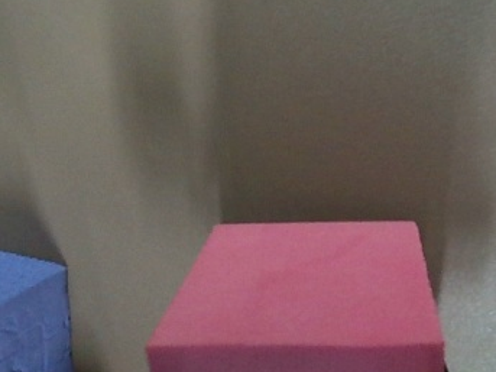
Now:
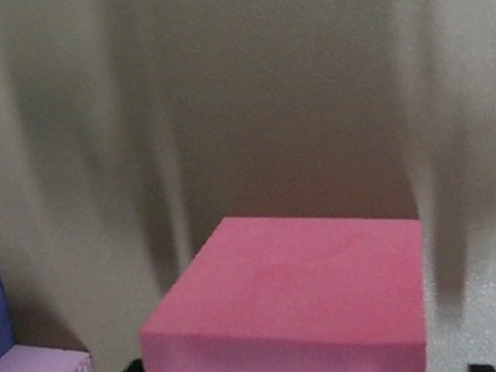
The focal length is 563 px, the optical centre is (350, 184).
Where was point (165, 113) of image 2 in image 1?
hidden
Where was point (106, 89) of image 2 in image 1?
[182, 215]
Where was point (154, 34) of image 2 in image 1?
[228, 178]
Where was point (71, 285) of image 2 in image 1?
[129, 366]
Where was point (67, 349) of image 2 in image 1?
out of view
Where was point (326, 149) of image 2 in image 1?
hidden
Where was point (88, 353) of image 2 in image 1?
out of view
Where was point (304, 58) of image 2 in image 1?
[353, 219]
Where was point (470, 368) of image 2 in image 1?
on the gripper
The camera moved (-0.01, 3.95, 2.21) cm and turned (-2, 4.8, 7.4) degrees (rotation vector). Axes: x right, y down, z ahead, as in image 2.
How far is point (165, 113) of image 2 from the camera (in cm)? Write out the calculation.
In image 1: hidden, so can't triangulate
Depth by eye ≈ 16.0 cm
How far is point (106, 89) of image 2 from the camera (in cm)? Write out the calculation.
In image 1: (182, 215)
Lens distortion: small
With the camera's turn undone = (182, 215) rotated by (2, -4.8, -7.4) degrees = (134, 221)
Shift in y = 221 - 89 = 132 px
Pixels from centre = 221 - 184 = 37 px
Depth = (focal length · move down - pixels from centre · move ahead) / shift = (563 · 3.95 - 37 · 2.21) / 132 = (2223.85 - 81.77) / 132 = 2142.08 / 132 = 16.2 cm
